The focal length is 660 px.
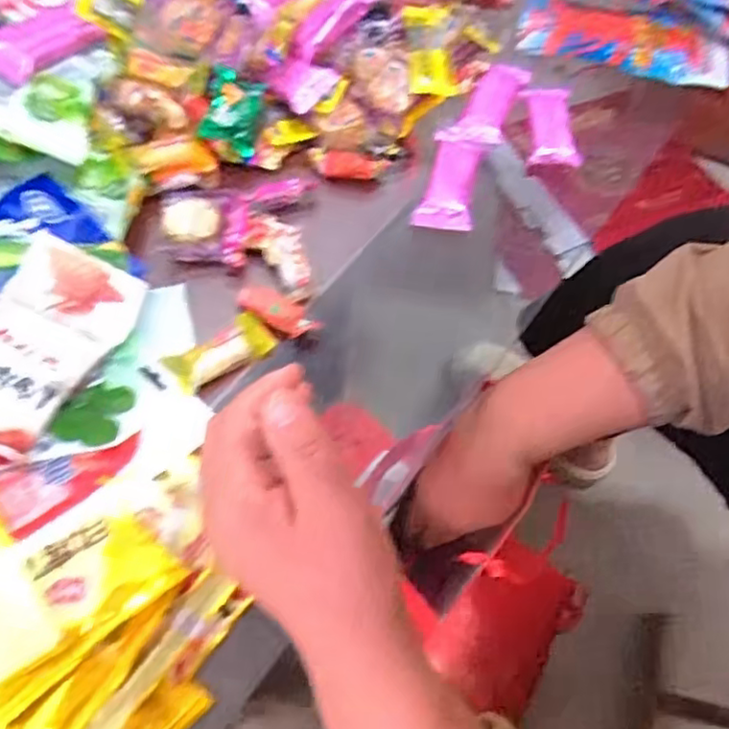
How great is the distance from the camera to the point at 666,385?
412 mm

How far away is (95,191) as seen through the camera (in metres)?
0.490

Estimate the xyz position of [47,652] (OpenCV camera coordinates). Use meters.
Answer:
(-0.152, 0.139, 0.317)

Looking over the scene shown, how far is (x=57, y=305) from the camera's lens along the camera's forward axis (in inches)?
16.37

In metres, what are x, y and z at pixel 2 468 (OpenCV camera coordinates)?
(-0.204, 0.059, 0.371)

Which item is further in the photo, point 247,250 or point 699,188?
point 699,188

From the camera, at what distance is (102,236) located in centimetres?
46.7

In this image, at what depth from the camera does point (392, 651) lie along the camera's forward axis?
0.882 feet

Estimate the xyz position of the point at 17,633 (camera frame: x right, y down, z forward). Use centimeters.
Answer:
(-16.7, 13.0, 31.8)

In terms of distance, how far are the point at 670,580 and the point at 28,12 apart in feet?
3.198

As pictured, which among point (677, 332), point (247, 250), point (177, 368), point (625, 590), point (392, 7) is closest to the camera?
point (677, 332)

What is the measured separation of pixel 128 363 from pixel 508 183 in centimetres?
77.0

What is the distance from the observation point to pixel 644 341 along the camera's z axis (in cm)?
41.0

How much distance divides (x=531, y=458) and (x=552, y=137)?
288mm

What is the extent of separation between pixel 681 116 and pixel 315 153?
73.0 cm

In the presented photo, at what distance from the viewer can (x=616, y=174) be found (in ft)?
3.493

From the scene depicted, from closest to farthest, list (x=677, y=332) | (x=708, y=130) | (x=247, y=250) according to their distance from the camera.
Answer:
(x=677, y=332) < (x=247, y=250) < (x=708, y=130)

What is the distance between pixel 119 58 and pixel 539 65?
0.367 metres

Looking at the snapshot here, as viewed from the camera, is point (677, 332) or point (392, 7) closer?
point (677, 332)

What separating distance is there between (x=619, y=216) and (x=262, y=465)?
0.999 m

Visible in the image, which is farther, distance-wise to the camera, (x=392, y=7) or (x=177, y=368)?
(x=392, y=7)

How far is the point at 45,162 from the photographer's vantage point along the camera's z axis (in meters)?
0.474

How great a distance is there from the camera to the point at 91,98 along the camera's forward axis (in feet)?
1.600
